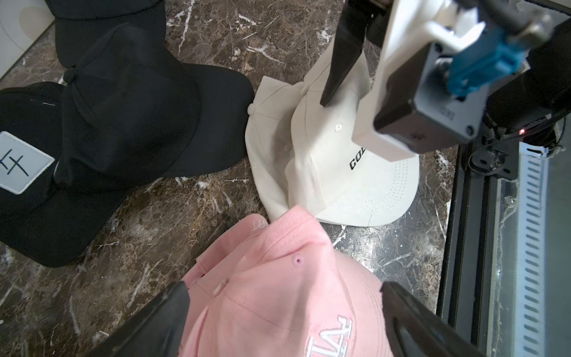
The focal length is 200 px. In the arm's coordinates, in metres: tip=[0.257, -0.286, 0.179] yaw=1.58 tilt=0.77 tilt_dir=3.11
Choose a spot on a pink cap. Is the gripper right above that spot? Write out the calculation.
Pink cap: at (265, 247)
Going straight down, the gripper lands at: (281, 277)
Gap right in the picture ≈ -0.011 m
Gap up in the picture ≈ 0.018 m
Picture right, in the arm's axes = (cos(yaw), sin(yaw)) = (cos(1.58), sin(1.58)) = (-0.009, 1.000)
Picture up, in the arm's axes = (-sin(yaw), cos(yaw)) = (-1.000, -0.009)
Move = gap right × picture right + gap up × picture up = -0.011 × (-0.009, 1.000) + 0.018 × (-1.000, -0.009) = (-0.018, -0.011) m
New position = tip + move = (0.257, -0.286) + (-0.018, -0.011) = (0.239, -0.297) m
Distance to move = √((-0.018)² + (-0.011)²) = 0.021 m
Lined up (within 0.02 m)? 0.021 ≥ 0.02, so no
